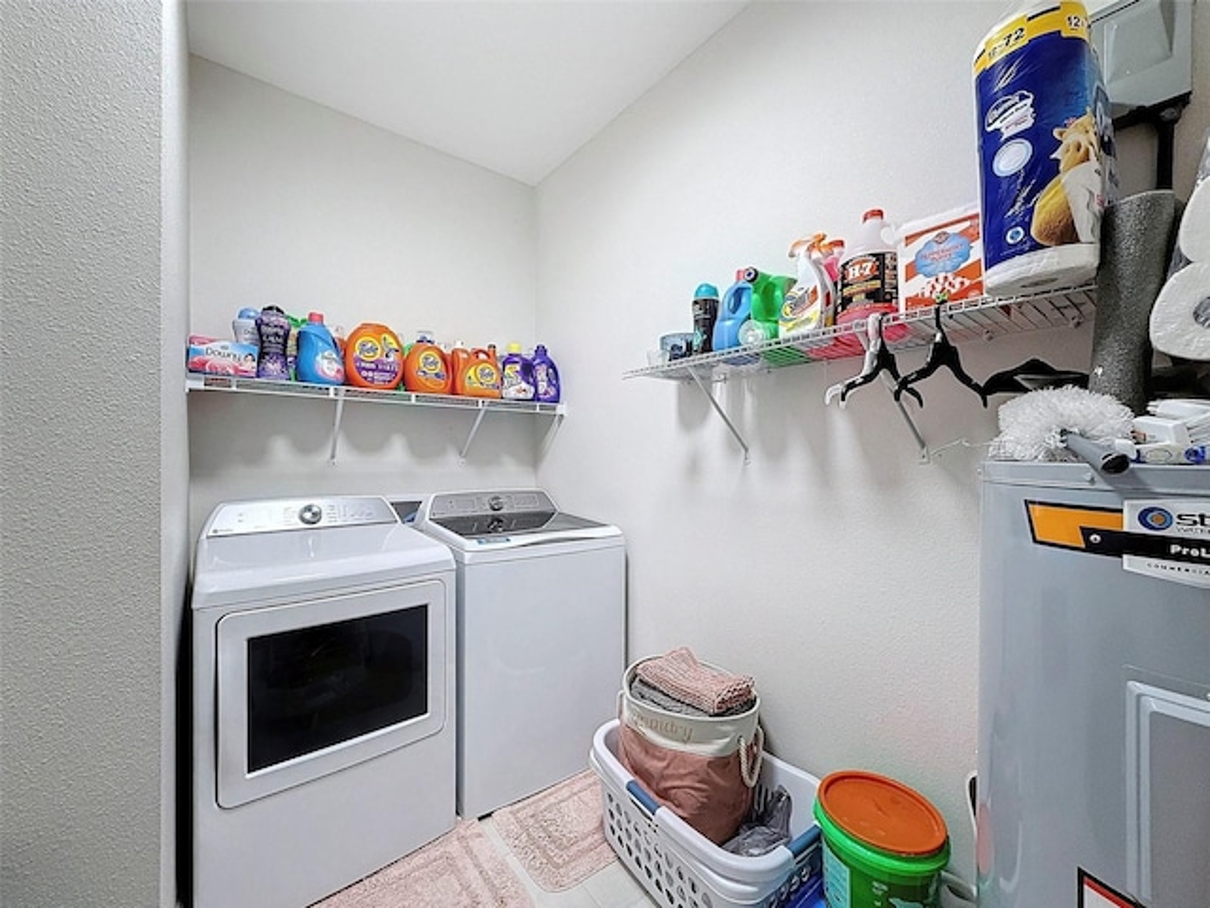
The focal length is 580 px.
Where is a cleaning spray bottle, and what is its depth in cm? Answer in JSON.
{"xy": [808, 290], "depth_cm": 146.8}
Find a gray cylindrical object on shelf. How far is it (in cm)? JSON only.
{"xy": [1131, 294], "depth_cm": 100.7}
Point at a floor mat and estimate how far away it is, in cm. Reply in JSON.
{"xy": [558, 833], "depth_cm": 184.7}
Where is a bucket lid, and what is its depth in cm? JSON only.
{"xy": [881, 812], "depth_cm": 137.8}
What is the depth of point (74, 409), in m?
0.95
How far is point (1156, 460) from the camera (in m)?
0.81
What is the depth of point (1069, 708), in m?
0.86
